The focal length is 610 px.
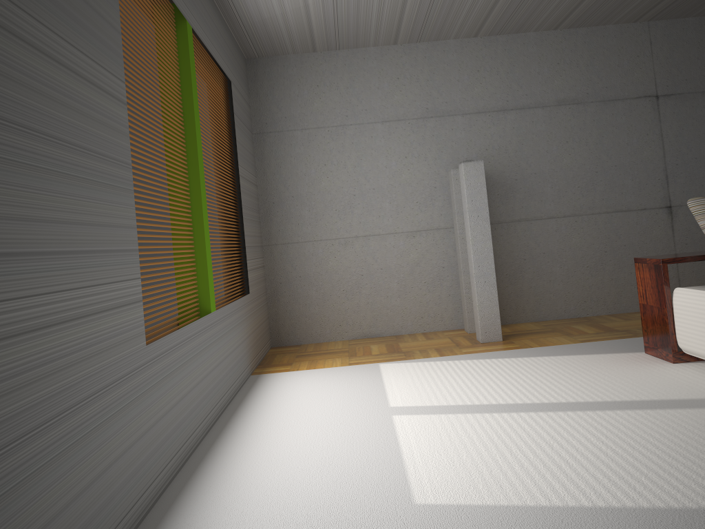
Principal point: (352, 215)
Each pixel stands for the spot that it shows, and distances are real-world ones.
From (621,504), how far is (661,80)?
224 inches

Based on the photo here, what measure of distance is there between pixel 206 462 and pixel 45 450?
1436 millimetres

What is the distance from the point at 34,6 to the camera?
1941 millimetres

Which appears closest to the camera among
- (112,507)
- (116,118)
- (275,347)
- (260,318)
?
(112,507)

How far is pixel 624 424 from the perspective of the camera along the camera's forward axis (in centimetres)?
303

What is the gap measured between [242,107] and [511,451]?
434 centimetres

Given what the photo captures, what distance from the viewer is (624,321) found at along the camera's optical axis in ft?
19.8

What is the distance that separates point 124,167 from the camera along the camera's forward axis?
8.57 feet

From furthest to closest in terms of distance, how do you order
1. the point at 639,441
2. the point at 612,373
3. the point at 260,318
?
the point at 260,318, the point at 612,373, the point at 639,441

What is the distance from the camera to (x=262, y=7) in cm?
531

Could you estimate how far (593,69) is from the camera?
6.67 m

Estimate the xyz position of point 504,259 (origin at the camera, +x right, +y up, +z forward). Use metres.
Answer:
(1.65, -0.47, 6.57)

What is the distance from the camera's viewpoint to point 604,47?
6.68 meters

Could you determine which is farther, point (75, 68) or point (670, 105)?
point (670, 105)

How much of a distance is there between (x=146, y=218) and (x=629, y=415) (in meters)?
2.68

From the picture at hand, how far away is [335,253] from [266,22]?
2465 mm

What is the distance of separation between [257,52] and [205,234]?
3.11 m

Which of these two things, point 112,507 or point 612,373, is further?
point 612,373

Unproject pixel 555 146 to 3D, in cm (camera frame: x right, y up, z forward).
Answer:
(221, 76, 663)

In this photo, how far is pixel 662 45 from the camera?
6687 millimetres

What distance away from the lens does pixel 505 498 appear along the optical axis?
91.7 inches

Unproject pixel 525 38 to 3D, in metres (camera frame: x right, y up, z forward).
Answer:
(1.90, 1.94, 6.68)

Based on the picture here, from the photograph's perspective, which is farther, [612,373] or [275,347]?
[275,347]
